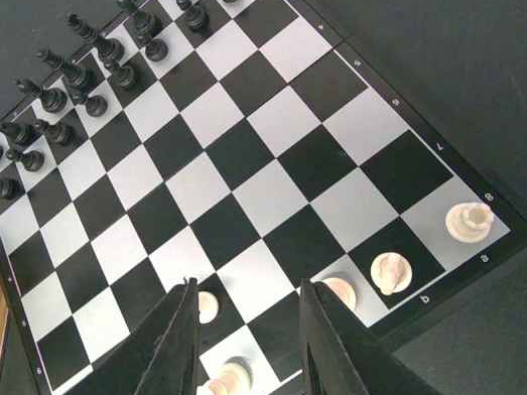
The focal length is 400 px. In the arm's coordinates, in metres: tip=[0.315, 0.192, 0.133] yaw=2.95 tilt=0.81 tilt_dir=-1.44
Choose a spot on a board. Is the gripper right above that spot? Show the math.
Board: at (260, 164)
Spot straight below the gripper: (319, 295)
Gap right in the image ≈ -0.029 m
Gap up in the image ≈ 0.070 m
Image right, in the arm's axes = (cos(yaw), sin(yaw)) = (cos(2.95), sin(2.95)) = (-0.982, 0.190)
Image up, in the arm's axes = (-sin(yaw), cos(yaw)) = (-0.190, -0.982)
Move = gap right × image right + gap up × image up = -0.029 × (-0.982, 0.190) + 0.070 × (-0.190, -0.982) = (0.015, -0.074) m
Target = tip + move = (0.315, 0.192) + (0.015, -0.074) = (0.330, 0.118) m
Length of the move = √(0.015² + (-0.074)²) = 0.076 m
Lined up (within 0.02 m)? 0.076 ≥ 0.02, so no
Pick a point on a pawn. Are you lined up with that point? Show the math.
Pawn: at (32, 160)
Spot straight below the gripper: (319, 295)
Gap right in the image ≈ -0.194 m
Gap up in the image ≈ 0.090 m
Image right, in the arm's axes = (cos(yaw), sin(yaw)) = (cos(2.95), sin(2.95)) = (-0.982, 0.190)
Image up, in the arm's axes = (-sin(yaw), cos(yaw)) = (-0.190, -0.982)
Move = gap right × image right + gap up × image up = -0.194 × (-0.982, 0.190) + 0.090 × (-0.190, -0.982) = (0.173, -0.125) m
Target = tip + move = (0.315, 0.192) + (0.173, -0.125) = (0.488, 0.067) m
Length of the move = √(0.173² + (-0.125)²) = 0.213 m
Lined up (within 0.02 m)? 0.213 ≥ 0.02, so no
